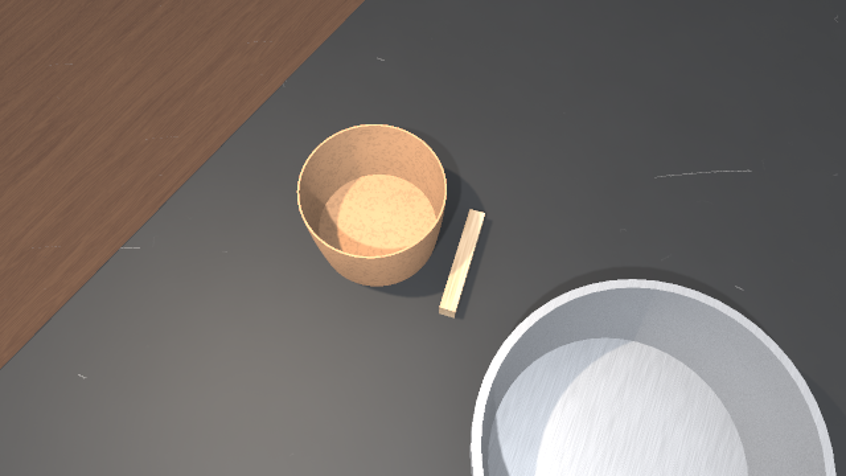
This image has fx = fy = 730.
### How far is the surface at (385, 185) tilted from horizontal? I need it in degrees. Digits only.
0

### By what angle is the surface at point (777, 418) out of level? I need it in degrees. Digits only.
84

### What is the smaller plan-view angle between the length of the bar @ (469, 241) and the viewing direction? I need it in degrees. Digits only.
18

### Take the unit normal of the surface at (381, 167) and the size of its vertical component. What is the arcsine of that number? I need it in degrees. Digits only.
6

